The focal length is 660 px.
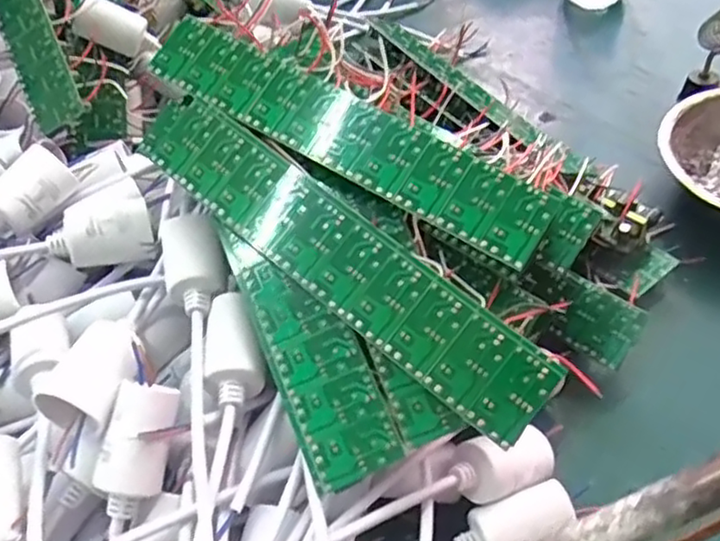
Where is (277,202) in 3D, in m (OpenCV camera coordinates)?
(-0.036, -0.030, 0.290)

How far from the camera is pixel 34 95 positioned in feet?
1.329

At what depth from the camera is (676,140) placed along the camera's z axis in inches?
17.32

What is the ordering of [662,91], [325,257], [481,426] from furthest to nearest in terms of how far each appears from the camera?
[662,91], [325,257], [481,426]

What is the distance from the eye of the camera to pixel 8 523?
0.836 ft

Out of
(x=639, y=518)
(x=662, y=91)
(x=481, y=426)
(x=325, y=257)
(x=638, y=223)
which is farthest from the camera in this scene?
(x=662, y=91)

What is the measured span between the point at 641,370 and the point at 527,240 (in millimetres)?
158

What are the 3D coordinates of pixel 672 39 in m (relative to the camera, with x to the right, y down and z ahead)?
(0.268, -0.198, 0.564)

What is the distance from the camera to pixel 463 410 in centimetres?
25.4

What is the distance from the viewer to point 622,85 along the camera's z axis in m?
0.523

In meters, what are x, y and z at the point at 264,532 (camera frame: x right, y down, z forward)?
(-0.039, 0.108, 0.270)

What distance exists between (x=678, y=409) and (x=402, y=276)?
20.0cm

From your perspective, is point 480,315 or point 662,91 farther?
point 662,91

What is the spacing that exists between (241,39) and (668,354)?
292 mm

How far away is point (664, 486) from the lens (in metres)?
0.189

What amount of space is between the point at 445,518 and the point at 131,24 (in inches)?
14.75

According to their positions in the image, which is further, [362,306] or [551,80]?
[551,80]

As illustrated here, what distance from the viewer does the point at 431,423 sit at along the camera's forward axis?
264 mm

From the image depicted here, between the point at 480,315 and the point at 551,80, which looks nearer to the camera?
the point at 480,315

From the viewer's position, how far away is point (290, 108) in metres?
0.305

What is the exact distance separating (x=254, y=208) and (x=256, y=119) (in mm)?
44

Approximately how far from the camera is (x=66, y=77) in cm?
39.6

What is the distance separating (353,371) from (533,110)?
32.2cm
